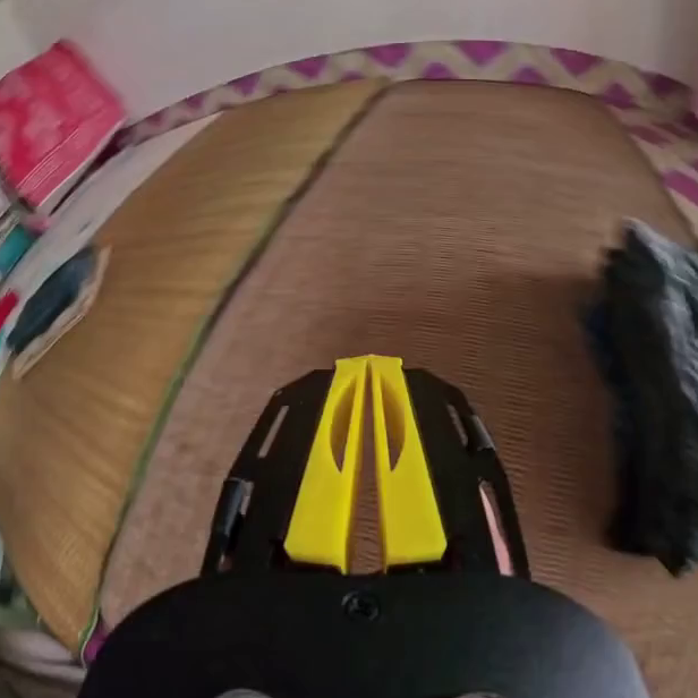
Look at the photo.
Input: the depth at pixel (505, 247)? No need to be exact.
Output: 48 centimetres from the camera.
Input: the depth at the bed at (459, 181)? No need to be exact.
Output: 61 centimetres from the camera.
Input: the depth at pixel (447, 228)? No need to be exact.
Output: 54 centimetres from the camera.
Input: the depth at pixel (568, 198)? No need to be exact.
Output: 52 centimetres from the camera.
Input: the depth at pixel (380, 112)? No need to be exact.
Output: 92 centimetres from the camera.
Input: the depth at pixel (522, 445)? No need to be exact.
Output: 32 centimetres from the camera.
